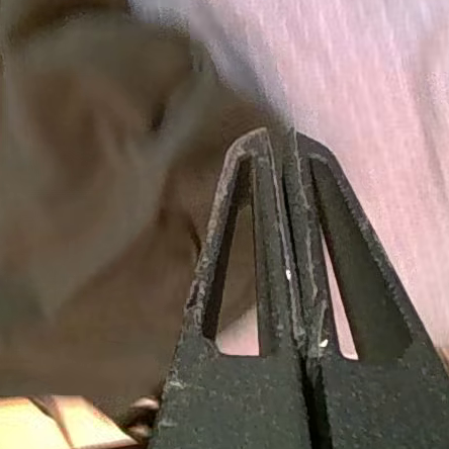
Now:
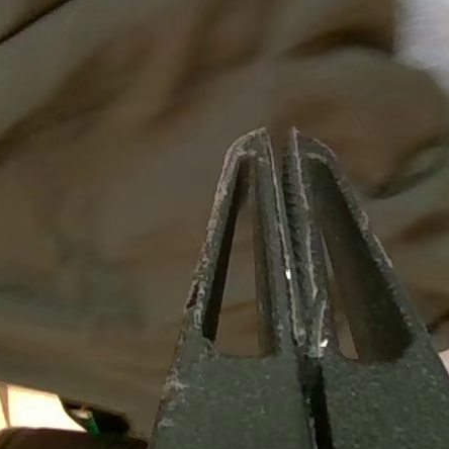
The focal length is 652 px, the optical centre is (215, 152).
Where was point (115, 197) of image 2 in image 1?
out of view
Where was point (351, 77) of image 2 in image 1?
[77, 41]
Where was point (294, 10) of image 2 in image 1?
out of view
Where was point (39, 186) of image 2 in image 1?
out of view
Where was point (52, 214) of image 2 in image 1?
out of view
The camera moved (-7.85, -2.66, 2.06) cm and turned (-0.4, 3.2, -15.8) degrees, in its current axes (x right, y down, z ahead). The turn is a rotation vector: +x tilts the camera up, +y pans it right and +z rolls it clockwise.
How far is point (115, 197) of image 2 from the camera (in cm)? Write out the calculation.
Same point in image 1: out of view, so can't triangulate
Depth by eye ~ 24.1 cm
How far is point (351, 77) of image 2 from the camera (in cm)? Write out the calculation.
Same point in image 1: (77, 41)
Lens distortion: small
With the camera's turn undone = (77, 41) rotated by (0.4, -3.2, 15.8) degrees = (75, -4)
Parallax in x = 75 - 351 = -276 px
Pixels from centre = 75 - 215 = -140 px
Depth = (focal length * move right - pixels from centre * move ahead) / parallax = (652 * (-7.85) - (-140) * 2.06) / (-276) = (-5118.2 - (-288.4)) / (-276) = -4829.8 / (-276) = 17.5 cm
